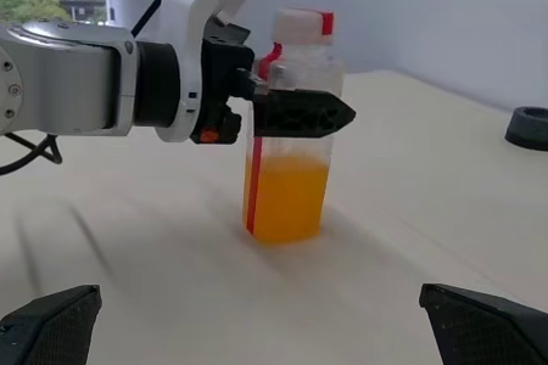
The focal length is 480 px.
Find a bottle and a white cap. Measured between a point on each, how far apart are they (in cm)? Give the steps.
Bottle: pixel (285, 186), depth ≈ 35.4 cm
White cap: pixel (296, 26), depth ≈ 30.0 cm
Difference across the image ≈ 9.4 cm
Depth difference = 35.4 − 30.0 = 5.4 cm
Distance = √(difference across the image² + depth difference²) = √(9.4² + 5.4²) = 10.8 cm
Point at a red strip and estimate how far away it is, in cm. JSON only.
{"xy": [274, 54], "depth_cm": 31.1}
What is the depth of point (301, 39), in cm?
30.5
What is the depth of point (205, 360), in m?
0.26
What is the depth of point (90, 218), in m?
0.40
